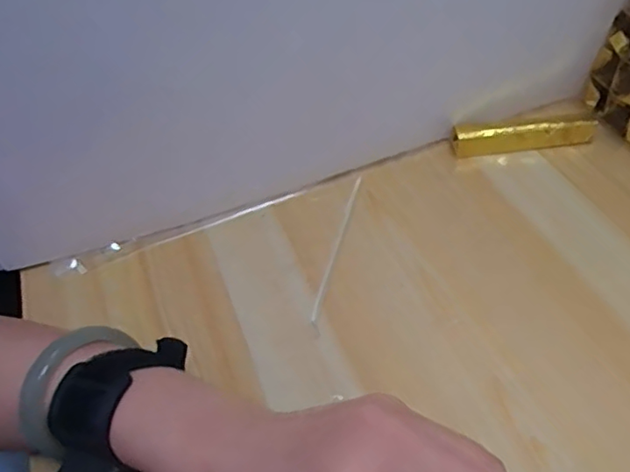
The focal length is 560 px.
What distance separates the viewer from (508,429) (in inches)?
11.59

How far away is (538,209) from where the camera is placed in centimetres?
41.2

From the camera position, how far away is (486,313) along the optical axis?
0.35 metres

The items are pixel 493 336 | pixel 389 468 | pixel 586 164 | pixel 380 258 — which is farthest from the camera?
pixel 586 164

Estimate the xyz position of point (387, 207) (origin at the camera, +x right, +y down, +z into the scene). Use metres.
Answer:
(0.055, -0.021, 0.418)

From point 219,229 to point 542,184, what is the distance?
24.9 centimetres

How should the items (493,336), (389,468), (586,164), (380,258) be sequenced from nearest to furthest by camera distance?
(389,468) < (493,336) < (380,258) < (586,164)

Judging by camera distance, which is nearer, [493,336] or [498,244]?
[493,336]

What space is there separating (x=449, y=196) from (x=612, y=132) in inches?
5.96

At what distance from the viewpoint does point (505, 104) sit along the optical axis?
1.497 ft

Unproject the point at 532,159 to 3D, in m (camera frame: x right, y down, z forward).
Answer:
(0.173, -0.061, 0.441)

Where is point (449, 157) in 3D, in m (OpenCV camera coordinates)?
(0.109, -0.064, 0.450)

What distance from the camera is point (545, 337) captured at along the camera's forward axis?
338 millimetres

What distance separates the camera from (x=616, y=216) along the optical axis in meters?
0.40

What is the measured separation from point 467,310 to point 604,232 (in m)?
0.12

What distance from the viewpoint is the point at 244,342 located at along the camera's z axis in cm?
34.7

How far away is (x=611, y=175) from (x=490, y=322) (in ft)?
0.56

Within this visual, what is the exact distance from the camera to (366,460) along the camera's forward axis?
17.0 cm

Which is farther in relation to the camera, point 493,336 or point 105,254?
point 105,254

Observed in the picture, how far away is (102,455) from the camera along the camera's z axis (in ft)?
0.81

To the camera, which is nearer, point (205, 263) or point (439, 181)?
point (205, 263)

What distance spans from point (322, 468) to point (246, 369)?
0.17 meters

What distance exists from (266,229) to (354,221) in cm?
6.4
